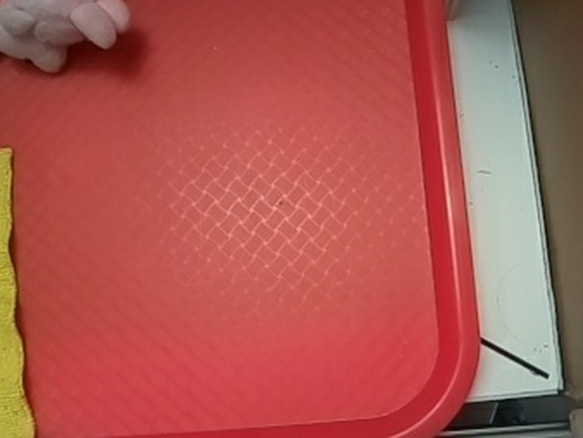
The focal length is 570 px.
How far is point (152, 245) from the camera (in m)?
0.29
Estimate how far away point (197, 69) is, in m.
0.30
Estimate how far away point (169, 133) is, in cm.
29.7
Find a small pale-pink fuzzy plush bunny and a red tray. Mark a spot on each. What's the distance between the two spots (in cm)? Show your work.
Small pale-pink fuzzy plush bunny: at (56, 9), depth ≈ 26.4 cm
Red tray: at (240, 250), depth ≈ 29.0 cm
Difference across the image ≈ 14.4 cm
Depth difference = 29.0 − 26.4 = 2.6 cm
Straight-line distance = √(difference across the image² + depth difference²) = √(14.4² + 2.6²) = 14.6 cm
